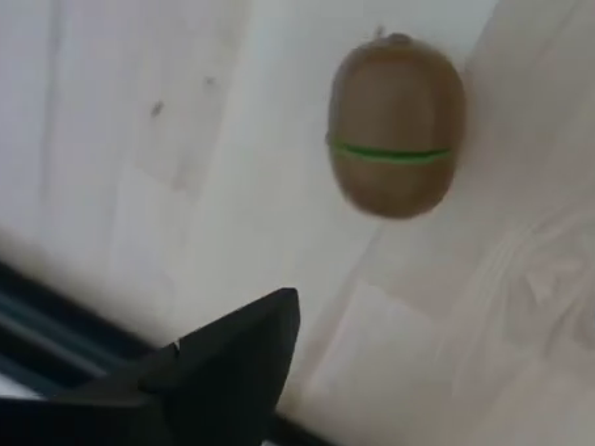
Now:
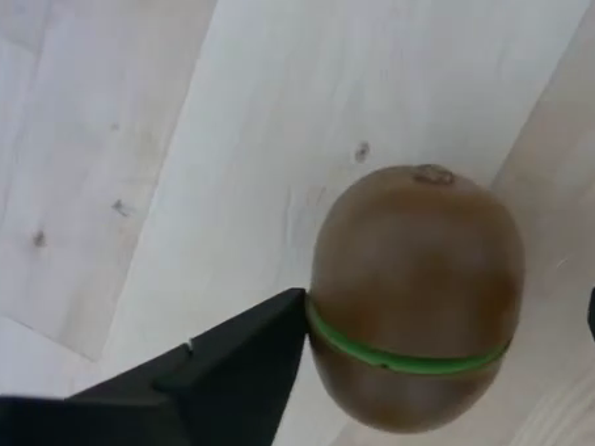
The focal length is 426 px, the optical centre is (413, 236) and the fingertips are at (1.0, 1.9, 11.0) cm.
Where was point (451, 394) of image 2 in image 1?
[422, 184]
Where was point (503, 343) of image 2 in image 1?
[449, 145]
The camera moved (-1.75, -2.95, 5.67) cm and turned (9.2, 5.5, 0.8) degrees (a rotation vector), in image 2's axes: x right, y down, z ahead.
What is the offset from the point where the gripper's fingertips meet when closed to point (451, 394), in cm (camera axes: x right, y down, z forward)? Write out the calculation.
In image 1: (422, 184)
Lens distortion: small
Corrected for the turn = (422, 184) rotated by (-9.2, -5.5, -0.8) degrees = (381, 253)
Shift in y = 253 - 394 = -141 px
Pixels from centre = 253 - 236 = 17 px
Depth = (focal length * move down - pixels from centre * move ahead) / shift = (426 * (-2.95) - 17 * 5.67) / (-141) = (-1256.7 - 96.39) / (-141) = -1353.09 / (-141) = 9.6 cm
Right of the camera = (x - centre x) * depth / focal length = (451 - 413) * 9.6 / 426 = 0.9 cm
Down from the camera = (y - centre y) * depth / focal length = (394 - 236) * 9.6 / 426 = 3.6 cm
Offset = (right, down, depth) - fingertips = (0.9, 3.6, 9.6) - (1.0, 1.9, 11.0) = (-0.1, 1.7, -1.4) cm
Would the fingertips close on that exact spot? maybe
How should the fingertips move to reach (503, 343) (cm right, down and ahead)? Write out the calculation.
In image 1: (449, 145)
Lens distortion: small
Corrected for the turn = (449, 145) rotated by (-9.2, -5.5, -0.8) degrees = (407, 215)
Shift in y = 215 - 343 = -128 px
Pixels from centre = 215 - 236 = -21 px
Depth = (focal length * move down - pixels from centre * move ahead) / shift = (426 * (-2.95) - (-21) * 5.67) / (-128) = (-1256.7 - (-119.07)) / (-128) = -1137.63 / (-128) = 8.9 cm
Right of the camera = (x - centre x) * depth / focal length = (503 - 413) * 8.9 / 426 = 1.9 cm
Down from the camera = (y - centre y) * depth / focal length = (343 - 236) * 8.9 / 426 = 2.2 cm
Offset = (right, down, depth) - fingertips = (1.9, 2.2, 8.9) - (1.0, 1.9, 11.0) = (0.9, 0.3, -2.1) cm
Would the fingertips close on that exact spot? yes
